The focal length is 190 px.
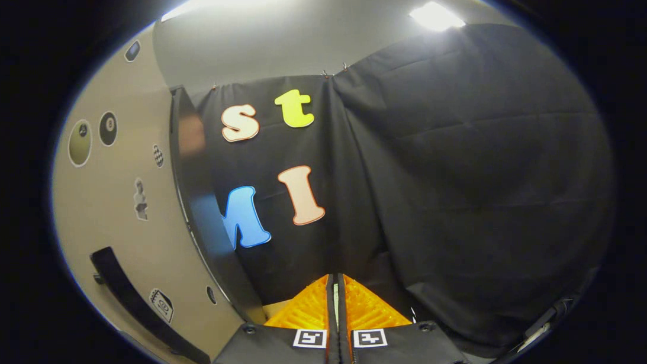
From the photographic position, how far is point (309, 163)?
91.7 cm

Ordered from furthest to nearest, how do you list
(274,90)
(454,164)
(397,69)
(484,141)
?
(274,90), (397,69), (454,164), (484,141)

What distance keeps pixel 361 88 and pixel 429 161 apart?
0.588 meters

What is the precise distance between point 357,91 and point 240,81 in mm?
683

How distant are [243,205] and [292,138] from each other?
438 millimetres

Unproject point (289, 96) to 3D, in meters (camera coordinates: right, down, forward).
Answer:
(-0.195, -0.553, 0.961)

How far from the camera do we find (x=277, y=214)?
80.8 cm

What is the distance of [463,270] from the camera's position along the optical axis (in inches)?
21.61

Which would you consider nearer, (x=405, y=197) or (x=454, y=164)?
(x=454, y=164)

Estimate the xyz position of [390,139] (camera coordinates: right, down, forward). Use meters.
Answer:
(0.309, -0.231, 0.821)

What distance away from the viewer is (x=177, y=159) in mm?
270

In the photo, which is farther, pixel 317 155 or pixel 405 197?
pixel 317 155

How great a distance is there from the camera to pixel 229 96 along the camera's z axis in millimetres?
791

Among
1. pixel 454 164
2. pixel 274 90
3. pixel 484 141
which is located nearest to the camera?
pixel 484 141

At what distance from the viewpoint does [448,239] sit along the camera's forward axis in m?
0.622

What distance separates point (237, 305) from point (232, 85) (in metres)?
1.081

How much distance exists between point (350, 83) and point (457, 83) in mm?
628

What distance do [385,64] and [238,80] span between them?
81.7cm

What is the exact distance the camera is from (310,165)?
91.7 centimetres

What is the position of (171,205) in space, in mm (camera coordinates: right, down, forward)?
(-253, 36, 234)

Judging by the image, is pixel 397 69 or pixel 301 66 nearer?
pixel 397 69

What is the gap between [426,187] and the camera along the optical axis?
702 millimetres

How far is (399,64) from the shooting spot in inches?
27.62
